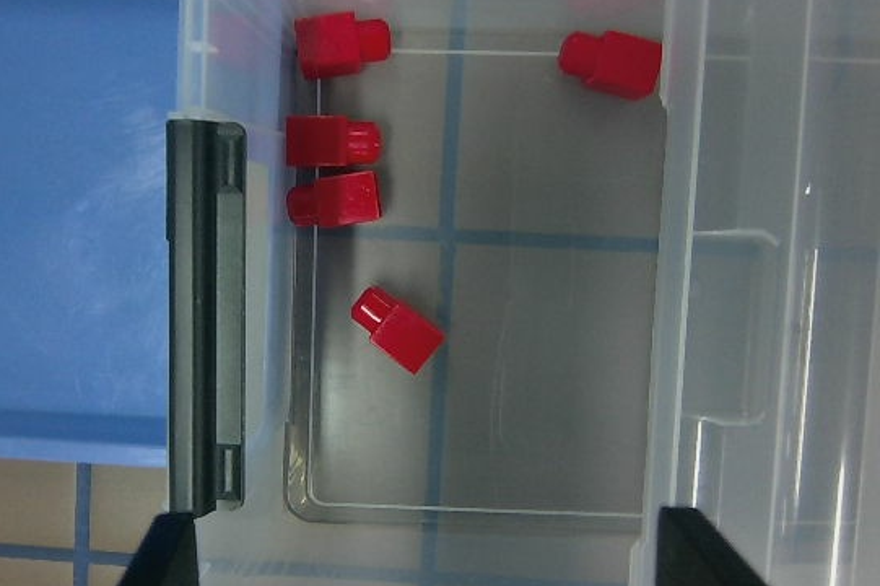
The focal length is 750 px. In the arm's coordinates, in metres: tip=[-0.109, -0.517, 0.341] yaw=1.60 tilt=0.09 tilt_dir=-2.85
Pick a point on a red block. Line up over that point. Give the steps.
Red block: at (400, 332)
Going straight down, the gripper lands at: (400, 334)
Offset right in the image ≈ 0.001 m
Offset up in the image ≈ 0.001 m
Image right, in the arm's axes = (cos(yaw), sin(yaw)) = (cos(1.60), sin(1.60)) = (-0.029, 1.000)
Image up, in the arm's axes = (-sin(yaw), cos(yaw)) = (-1.000, -0.029)
Move = offset right × image right + offset up × image up = 0.001 × (-0.029, 1.000) + 0.001 × (-1.000, -0.029) = (-0.001, 0.001) m
New position = tip + move = (-0.109, -0.517) + (-0.001, 0.001) = (-0.110, -0.516) m
Length of the move = √((-0.001)² + 0.001²) = 0.001 m
Lined up to begin with (within 0.02 m)? 0.001 < 0.02, so yes
